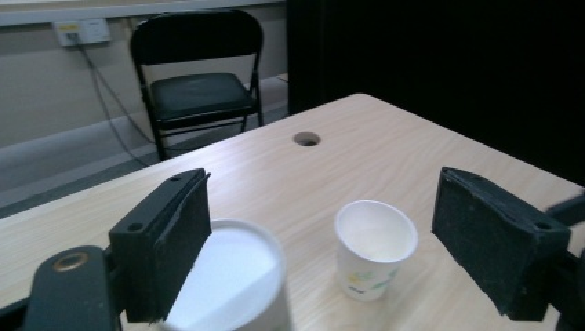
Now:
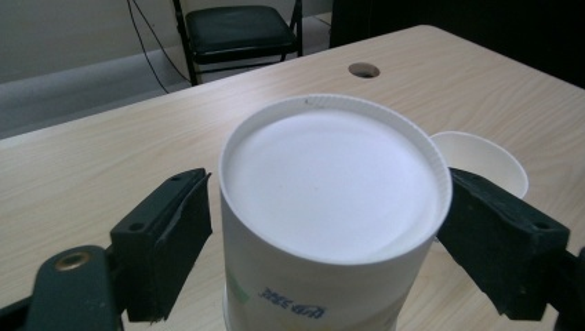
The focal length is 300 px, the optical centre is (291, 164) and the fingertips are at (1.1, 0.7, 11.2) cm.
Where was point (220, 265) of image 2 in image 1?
out of view
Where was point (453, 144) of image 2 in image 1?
[366, 211]
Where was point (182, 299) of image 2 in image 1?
out of view
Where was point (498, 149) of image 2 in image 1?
[400, 215]
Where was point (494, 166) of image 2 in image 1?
[397, 227]
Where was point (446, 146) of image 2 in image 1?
[361, 213]
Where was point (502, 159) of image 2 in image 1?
[403, 223]
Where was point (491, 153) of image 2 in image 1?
[395, 218]
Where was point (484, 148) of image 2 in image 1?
[389, 214]
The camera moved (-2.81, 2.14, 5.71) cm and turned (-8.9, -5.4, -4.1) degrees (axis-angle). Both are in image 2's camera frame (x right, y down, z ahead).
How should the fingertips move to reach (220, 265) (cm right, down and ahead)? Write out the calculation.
In image 1: out of view, so can't triangulate
Depth by eye ≈ 23.6 cm
Right of the camera = (x - centre x) * depth / focal length = (220 - 291) * 23.6 / 300 = -5.6 cm
Down from the camera = (y - centre y) * depth / focal length = (265 - 164) * 23.6 / 300 = 7.9 cm
Offset = (right, down, depth) - fingertips = (-5.6, 7.9, 23.6) - (1.1, 0.7, 11.2) = (-6.7, 7.2, 12.4) cm
Would the fingertips close on that exact spot? no
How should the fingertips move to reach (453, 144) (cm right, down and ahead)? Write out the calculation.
In image 1: (366, 211)
Lens distortion: small
With the camera's turn undone = (366, 211) rotated by (8.9, 5.4, 4.1) degrees = (394, 171)
Shift in x = 394 - 453 = -59 px
Pixels from centre = 394 - 291 = 103 px
Depth = (focal length * move right - pixels from centre * move ahead) / shift = (300 * (-2.81) - 103 * 5.71) / (-59) = (-843 - 588.13) / (-59) = -1431.13 / (-59) = 24.3 cm
Right of the camera ≈ 13.3 cm
Down from the camera ≈ -1.7 cm
Offset = (right, down, depth) - fingertips = (13.3, -1.7, 24.3) - (1.1, 0.7, 11.2) = (12.2, -2.4, 13.1) cm
Would the fingertips close on that exact spot? no
